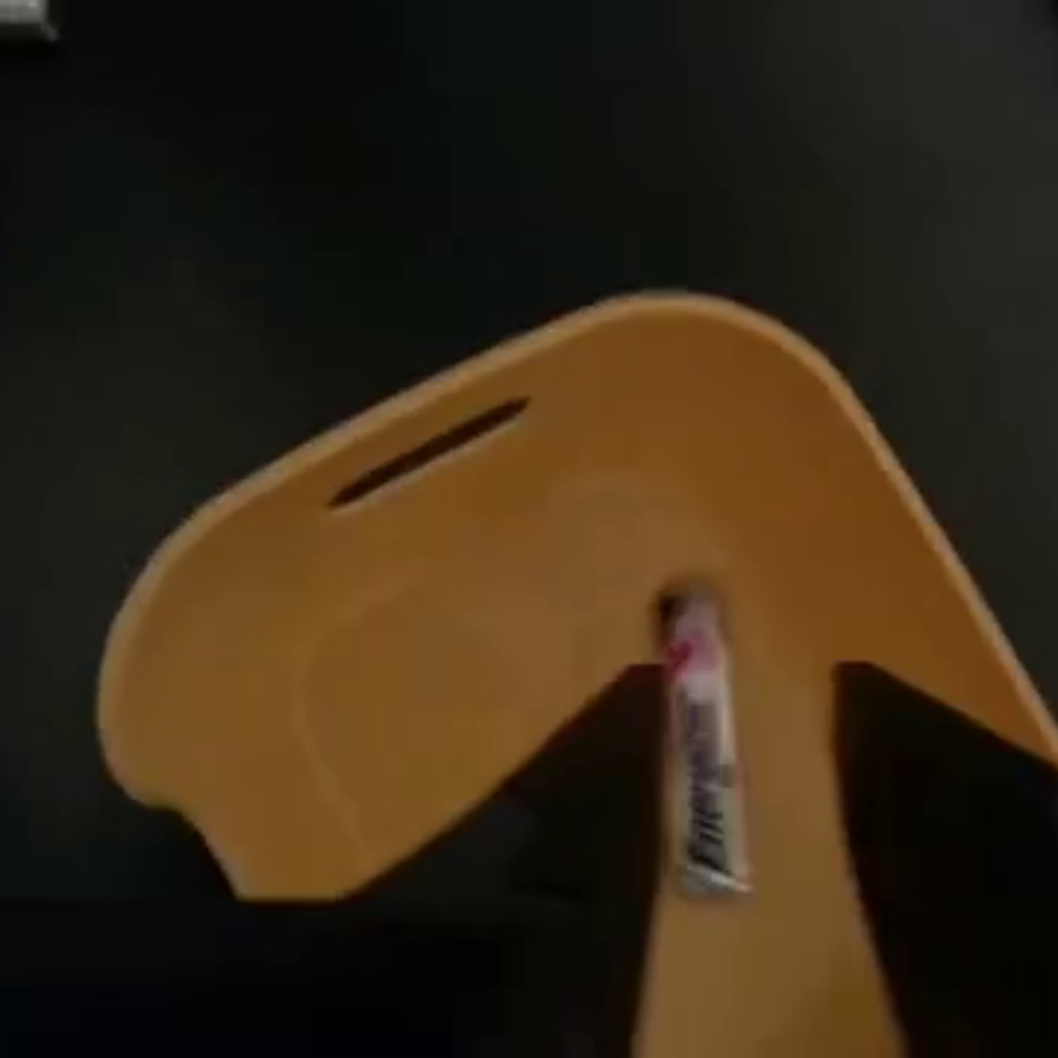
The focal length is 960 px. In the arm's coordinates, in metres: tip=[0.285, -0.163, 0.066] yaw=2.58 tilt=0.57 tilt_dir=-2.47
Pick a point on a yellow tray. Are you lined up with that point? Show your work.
Yellow tray: pixel (377, 648)
Going straight down, the gripper lands at: (621, 700)
Offset right in the picture ≈ -0.045 m
Offset up in the picture ≈ 0.008 m
Picture right, in the arm's axes = (cos(yaw), sin(yaw)) = (cos(2.58), sin(2.58)) = (-0.846, 0.533)
Picture up, in the arm's axes = (-sin(yaw), cos(yaw)) = (-0.533, -0.846)
Move = offset right * picture right + offset up * picture up = -0.045 * (-0.846, 0.533) + 0.008 * (-0.533, -0.846) = (0.034, -0.031) m
Goal = tip + move = (0.285, -0.163) + (0.034, -0.031) = (0.319, -0.194) m
Distance to move = sqrt(0.034^2 + (-0.031)^2) = 0.046 m
Lined up (within 0.02 m)? 0.046 >= 0.02, so no
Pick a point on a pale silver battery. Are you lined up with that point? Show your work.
Pale silver battery: pixel (703, 771)
Going straight down, the gripper lands at: (621, 700)
Offset right in the picture ≈ 0.013 m
Offset up in the picture ≈ -0.013 m
Picture right, in the arm's axes = (cos(yaw), sin(yaw)) = (cos(2.58), sin(2.58)) = (-0.846, 0.533)
Picture up, in the arm's axes = (-sin(yaw), cos(yaw)) = (-0.533, -0.846)
Move = offset right * picture right + offset up * picture up = 0.013 * (-0.846, 0.533) + (-0.013) * (-0.533, -0.846) = (-0.004, 0.018) m
Goal = tip + move = (0.285, -0.163) + (-0.004, 0.018) = (0.281, -0.145) m
Distance to move = sqrt((-0.004)^2 + 0.018^2) = 0.018 m
Lined up (within 0.02 m)? 0.018 < 0.02, so yes
